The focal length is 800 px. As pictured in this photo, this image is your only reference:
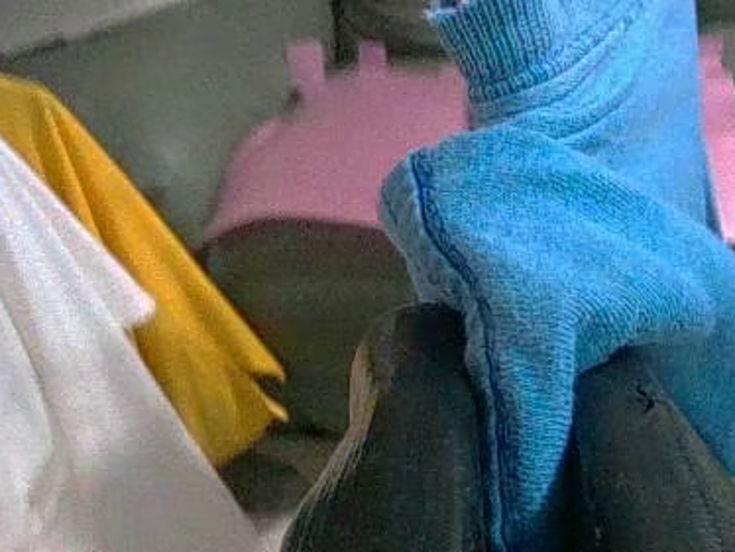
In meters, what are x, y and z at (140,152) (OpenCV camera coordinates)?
(-0.250, -0.136, 0.907)

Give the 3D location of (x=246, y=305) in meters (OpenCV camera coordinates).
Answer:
(-0.139, 0.035, 0.928)

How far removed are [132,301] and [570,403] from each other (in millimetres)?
751

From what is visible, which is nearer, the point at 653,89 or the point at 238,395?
the point at 653,89

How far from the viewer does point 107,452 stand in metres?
0.752

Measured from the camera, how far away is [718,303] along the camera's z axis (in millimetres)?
94

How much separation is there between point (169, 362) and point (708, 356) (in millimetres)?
784

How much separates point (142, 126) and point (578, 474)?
0.918m

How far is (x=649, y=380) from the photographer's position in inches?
2.86

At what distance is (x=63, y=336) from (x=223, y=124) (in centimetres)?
38.3

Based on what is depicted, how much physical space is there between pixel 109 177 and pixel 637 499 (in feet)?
2.465

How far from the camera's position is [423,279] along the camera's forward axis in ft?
0.275

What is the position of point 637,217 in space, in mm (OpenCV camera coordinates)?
(31, -7, 89)

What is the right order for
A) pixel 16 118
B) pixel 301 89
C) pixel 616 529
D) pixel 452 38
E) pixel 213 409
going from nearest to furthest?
pixel 616 529 → pixel 452 38 → pixel 16 118 → pixel 213 409 → pixel 301 89

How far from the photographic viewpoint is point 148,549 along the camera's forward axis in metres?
0.799

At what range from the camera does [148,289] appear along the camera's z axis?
2.631 ft

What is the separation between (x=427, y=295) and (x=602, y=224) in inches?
0.81

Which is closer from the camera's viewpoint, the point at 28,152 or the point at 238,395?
the point at 28,152

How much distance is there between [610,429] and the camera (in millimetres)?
66

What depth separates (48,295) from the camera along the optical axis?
0.705 m

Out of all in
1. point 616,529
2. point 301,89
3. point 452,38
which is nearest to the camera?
point 616,529

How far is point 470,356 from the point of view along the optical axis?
0.233 feet

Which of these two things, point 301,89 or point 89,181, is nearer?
point 89,181
